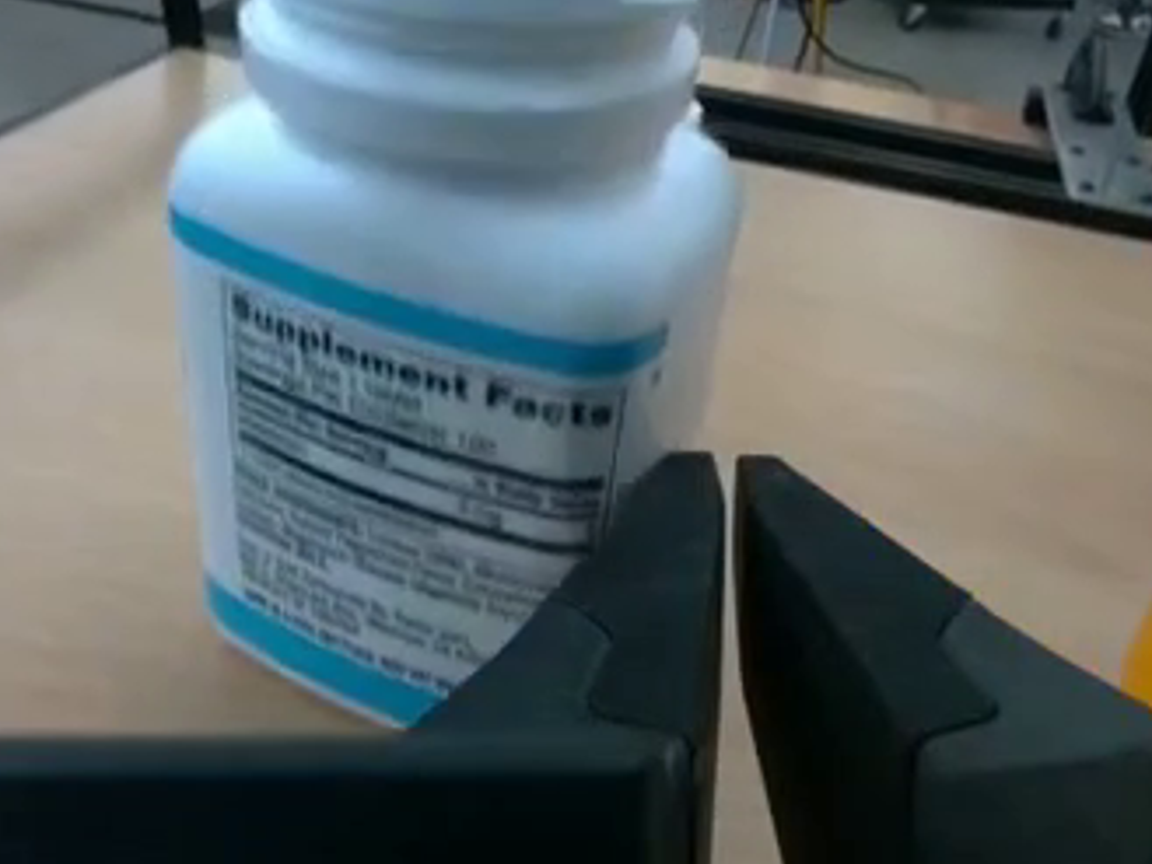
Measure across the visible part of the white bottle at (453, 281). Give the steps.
Actual size ≈ 5.0 cm
Edges: (180, 307), (731, 255)
Size in pixels = √((731 − 180)² + (307 − 255)²) = 553 px
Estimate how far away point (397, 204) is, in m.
0.089
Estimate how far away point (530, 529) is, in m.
0.100
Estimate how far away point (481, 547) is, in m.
0.102
